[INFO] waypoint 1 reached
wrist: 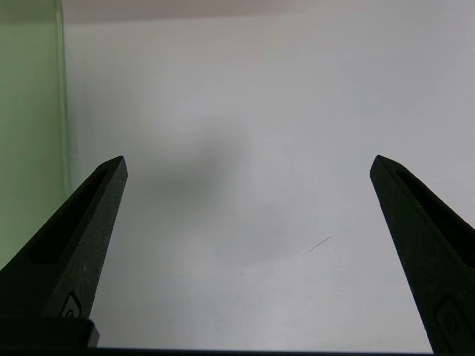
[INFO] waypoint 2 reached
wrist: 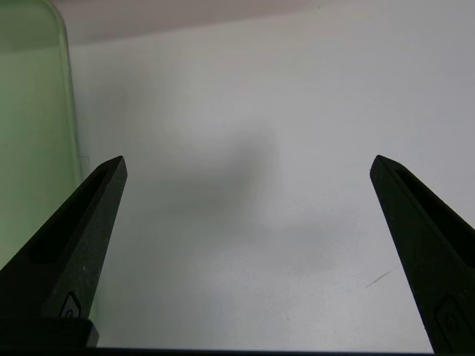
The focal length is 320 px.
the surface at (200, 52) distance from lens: 0.245 metres.
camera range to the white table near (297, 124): 0.243 metres.
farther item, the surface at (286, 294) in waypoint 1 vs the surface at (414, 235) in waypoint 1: The surface at (286, 294) in waypoint 1.
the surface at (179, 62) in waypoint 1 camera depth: 0.277 metres.
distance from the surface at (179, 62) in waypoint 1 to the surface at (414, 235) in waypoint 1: 0.242 metres.
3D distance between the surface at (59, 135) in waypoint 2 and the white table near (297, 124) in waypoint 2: 0.176 metres.
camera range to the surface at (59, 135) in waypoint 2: 0.229 metres.
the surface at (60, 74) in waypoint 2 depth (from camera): 0.234 metres.
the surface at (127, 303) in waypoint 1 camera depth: 0.246 metres.
